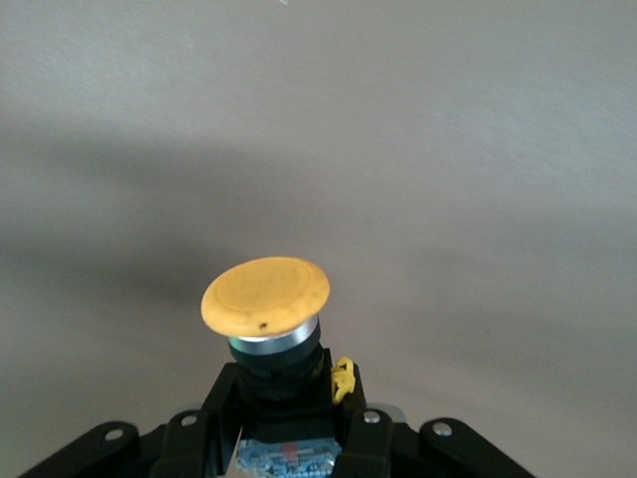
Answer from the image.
The z-distance from the camera to the spot at (x=518, y=297) is 295 millimeters.
The distance between the lens and the spot at (x=263, y=3) is 265 millimeters.
The camera's distance to the spot at (x=455, y=22) comes out to 258 millimeters.
The depth of the spot at (x=231, y=124) is 285 millimeters.
Seen from the camera, the spot at (x=432, y=51) lies at a depth of 263 millimeters.
The range from the camera to the spot at (x=606, y=289) is 287 millimeters.
Looking through the camera, the spot at (x=403, y=143) is about 278 millimeters away.
The 3D distance between the spot at (x=231, y=124) and the spot at (x=455, y=22) comes to 164 millimeters.
